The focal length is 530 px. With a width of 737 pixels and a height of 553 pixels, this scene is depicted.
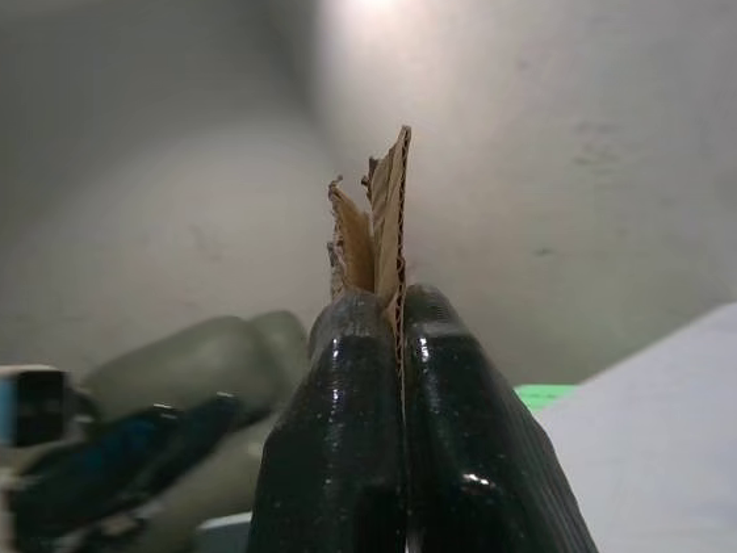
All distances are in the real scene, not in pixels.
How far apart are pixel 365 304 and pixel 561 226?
1.058 metres

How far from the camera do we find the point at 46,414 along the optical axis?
0.902 feet

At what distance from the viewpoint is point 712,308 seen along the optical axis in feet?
2.936

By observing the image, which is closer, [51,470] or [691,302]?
[51,470]

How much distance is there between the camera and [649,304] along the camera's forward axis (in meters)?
0.955

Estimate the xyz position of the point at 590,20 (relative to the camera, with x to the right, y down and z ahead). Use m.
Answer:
(0.360, -0.417, 0.876)

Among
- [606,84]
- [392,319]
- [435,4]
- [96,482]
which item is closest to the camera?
[392,319]

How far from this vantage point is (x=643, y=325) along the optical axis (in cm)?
98.1

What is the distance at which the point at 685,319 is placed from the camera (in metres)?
0.919

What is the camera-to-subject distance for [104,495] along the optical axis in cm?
23.1

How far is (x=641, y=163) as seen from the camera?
35.32 inches

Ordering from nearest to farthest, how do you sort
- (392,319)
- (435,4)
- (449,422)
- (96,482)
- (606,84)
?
(449,422) → (392,319) → (96,482) → (606,84) → (435,4)

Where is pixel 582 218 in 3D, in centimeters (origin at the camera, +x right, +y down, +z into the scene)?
(40.0, -10.8, 101.0)

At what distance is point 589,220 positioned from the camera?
100.0 cm

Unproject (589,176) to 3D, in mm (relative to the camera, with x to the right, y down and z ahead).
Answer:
(394, -179, 966)

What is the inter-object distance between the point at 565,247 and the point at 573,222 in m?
0.067

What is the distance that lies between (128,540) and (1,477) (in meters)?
0.070

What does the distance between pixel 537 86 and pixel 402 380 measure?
40.27 inches

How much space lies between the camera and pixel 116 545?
0.818 ft

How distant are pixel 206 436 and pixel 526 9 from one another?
3.108 feet

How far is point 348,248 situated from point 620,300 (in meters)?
1.001

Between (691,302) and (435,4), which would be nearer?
(691,302)

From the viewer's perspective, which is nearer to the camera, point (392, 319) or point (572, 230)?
point (392, 319)
